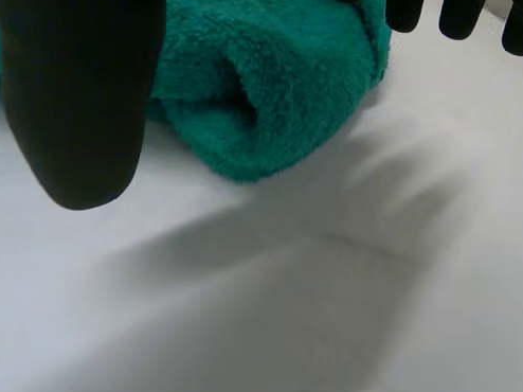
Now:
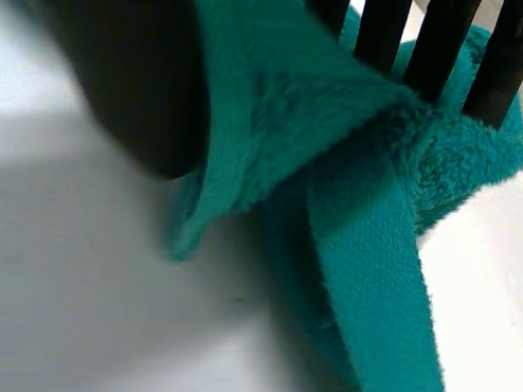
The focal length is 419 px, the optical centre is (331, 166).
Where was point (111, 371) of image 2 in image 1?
out of view
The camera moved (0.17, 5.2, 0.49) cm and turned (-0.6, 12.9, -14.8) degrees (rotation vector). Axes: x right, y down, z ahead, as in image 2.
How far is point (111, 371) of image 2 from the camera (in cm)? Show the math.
Same point in image 1: out of view, so can't triangulate
Depth ~ 9.5 cm
